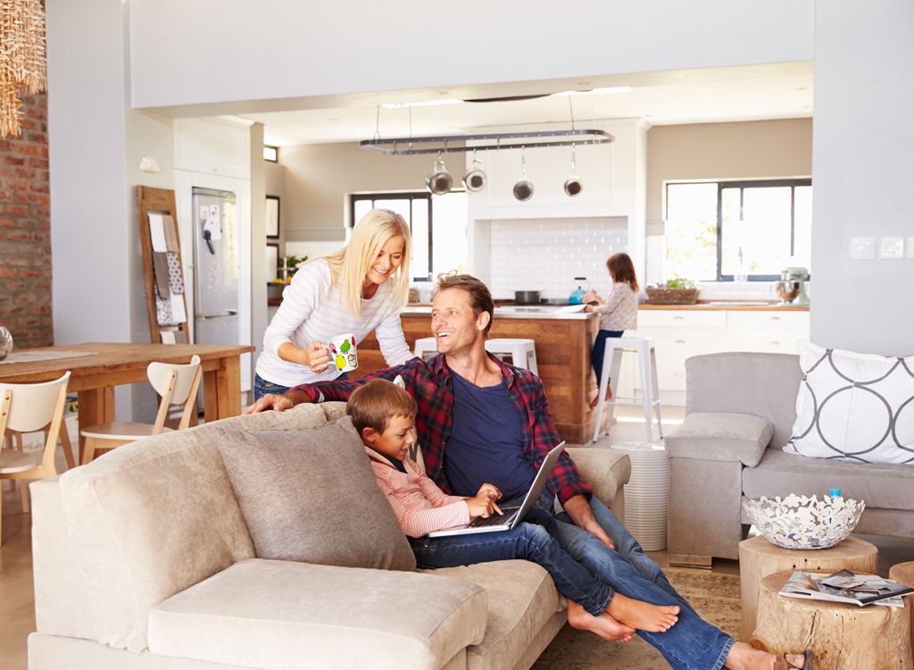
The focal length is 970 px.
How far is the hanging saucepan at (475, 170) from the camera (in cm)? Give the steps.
Edges: (477, 153), (465, 186)
Real size: about 29.5 cm
Apparent size = sqrt((477 - 465)^2 + (186 - 153)^2) = 35 px
Distance from the camera = focal length * real size / apparent size = 970 * 29.5 / 35 = 817.6 cm
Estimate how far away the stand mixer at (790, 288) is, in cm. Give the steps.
Edges: (791, 266), (791, 305)
Real size: about 33.7 cm
Apparent size = 305 - 266 = 39 px
Distance from the camera = focal length * real size / apparent size = 970 * 33.7 / 39 = 838.2 cm
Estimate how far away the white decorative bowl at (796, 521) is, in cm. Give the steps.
Edges: (742, 506), (865, 506)
Real size: about 34.6 cm
Apparent size = 865 - 742 = 123 px
Distance from the camera = focal length * real size / apparent size = 970 * 34.6 / 123 = 272.9 cm
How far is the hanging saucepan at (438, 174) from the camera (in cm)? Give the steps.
Edges: (440, 153), (440, 195)
Real size: about 33.5 cm
Apparent size = 195 - 153 = 42 px
Distance from the camera = focal length * real size / apparent size = 970 * 33.5 / 42 = 773.7 cm
